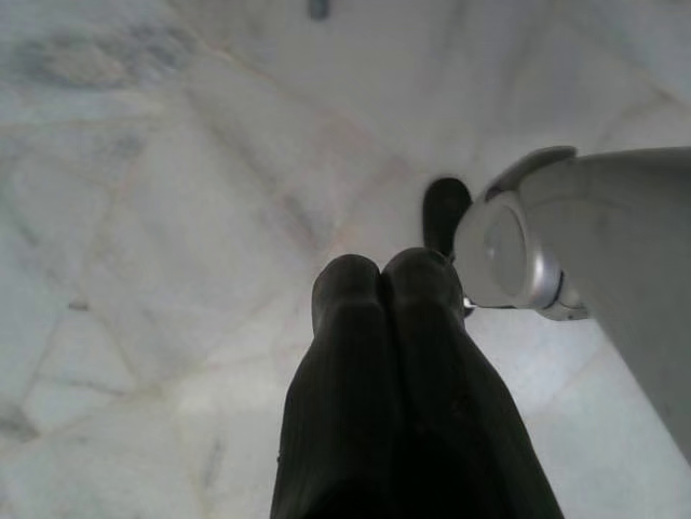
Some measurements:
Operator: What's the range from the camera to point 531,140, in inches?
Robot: 22.4 inches from the camera.
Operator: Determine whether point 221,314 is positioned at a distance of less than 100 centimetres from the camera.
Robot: Yep.
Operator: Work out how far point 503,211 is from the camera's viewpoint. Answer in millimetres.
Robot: 254 millimetres.
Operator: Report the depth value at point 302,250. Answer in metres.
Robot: Point 302,250 sits about 0.605 metres away.
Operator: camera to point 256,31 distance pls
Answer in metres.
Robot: Around 0.565 metres.
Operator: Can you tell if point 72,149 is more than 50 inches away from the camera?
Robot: Nope.
